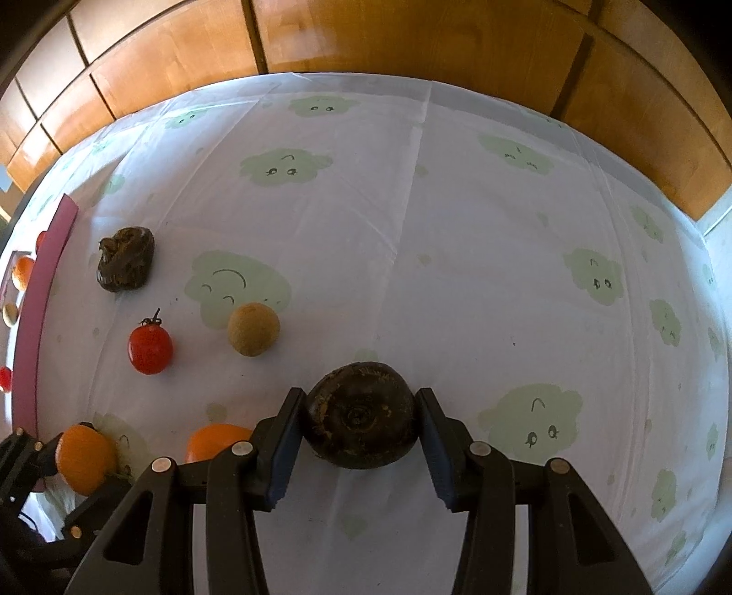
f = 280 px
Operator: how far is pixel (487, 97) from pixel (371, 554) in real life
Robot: 39.6 cm
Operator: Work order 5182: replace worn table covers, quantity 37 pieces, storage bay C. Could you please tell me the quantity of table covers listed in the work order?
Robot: 37 pieces
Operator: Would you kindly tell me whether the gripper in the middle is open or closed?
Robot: Closed around a dark round object
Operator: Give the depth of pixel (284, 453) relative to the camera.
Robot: 8.2 cm
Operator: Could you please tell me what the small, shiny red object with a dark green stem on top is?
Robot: A cherry tomato
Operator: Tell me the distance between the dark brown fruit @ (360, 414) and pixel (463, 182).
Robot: 16.0 cm
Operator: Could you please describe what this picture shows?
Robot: A black robot gripper is over a white tablecloth with green smiling cloud shapes, with several small fruits and vegetables on it, a pink-edged container at the left and curved wooden panels behind.
